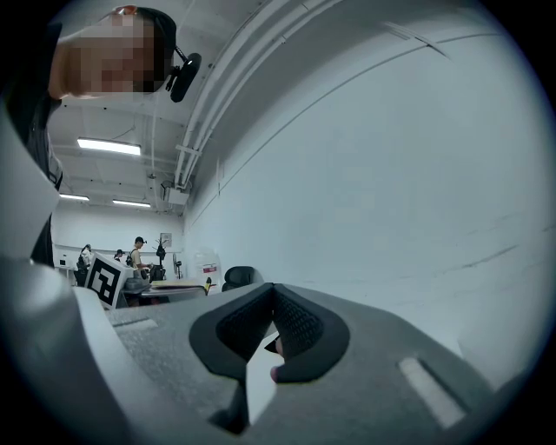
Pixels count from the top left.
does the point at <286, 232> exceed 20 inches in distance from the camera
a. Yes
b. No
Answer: a
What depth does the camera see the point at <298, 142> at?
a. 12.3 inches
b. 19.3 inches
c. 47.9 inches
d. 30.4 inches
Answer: d
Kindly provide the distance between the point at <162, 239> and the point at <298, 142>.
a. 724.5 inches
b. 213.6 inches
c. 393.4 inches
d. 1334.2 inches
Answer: b
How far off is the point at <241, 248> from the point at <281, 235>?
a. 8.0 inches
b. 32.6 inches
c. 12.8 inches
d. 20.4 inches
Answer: d
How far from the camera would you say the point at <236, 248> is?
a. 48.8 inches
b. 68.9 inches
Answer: a
